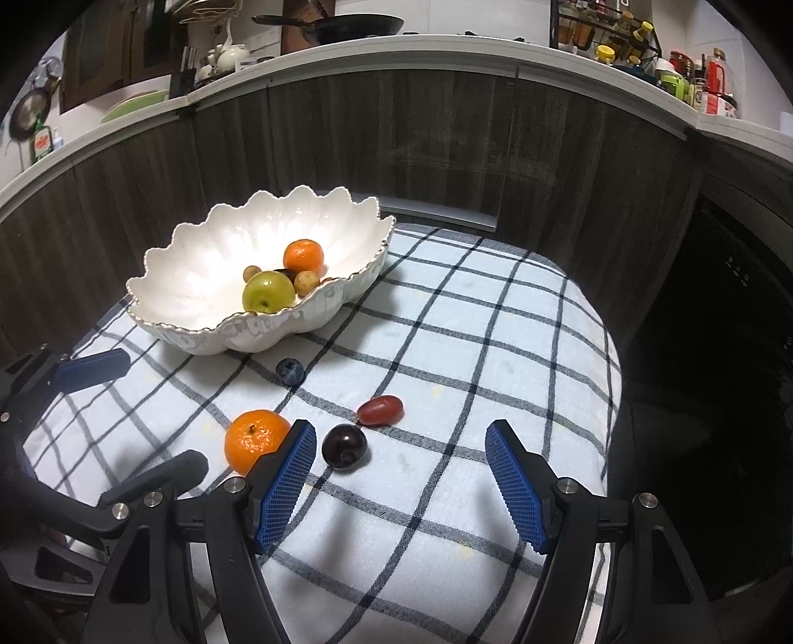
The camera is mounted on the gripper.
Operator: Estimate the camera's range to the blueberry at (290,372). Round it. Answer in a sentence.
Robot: The z-distance from the camera to the blueberry at (290,372) is 21 cm.
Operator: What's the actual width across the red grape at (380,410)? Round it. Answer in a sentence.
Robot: The breadth of the red grape at (380,410) is about 2 cm.
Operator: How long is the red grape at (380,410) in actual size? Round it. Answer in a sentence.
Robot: The length of the red grape at (380,410) is about 3 cm.
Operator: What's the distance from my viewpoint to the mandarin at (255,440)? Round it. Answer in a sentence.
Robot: The mandarin at (255,440) lies at roughly 15 cm from the camera.
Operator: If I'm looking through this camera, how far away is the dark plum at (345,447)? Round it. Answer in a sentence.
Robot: The camera sees the dark plum at (345,447) at a depth of 16 cm.
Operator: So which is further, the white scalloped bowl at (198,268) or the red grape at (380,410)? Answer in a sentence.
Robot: Of the white scalloped bowl at (198,268) and the red grape at (380,410), the one sitting further away is the white scalloped bowl.
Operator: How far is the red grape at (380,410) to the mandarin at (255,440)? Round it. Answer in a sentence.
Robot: Between the red grape at (380,410) and the mandarin at (255,440), the distance is 8 cm.
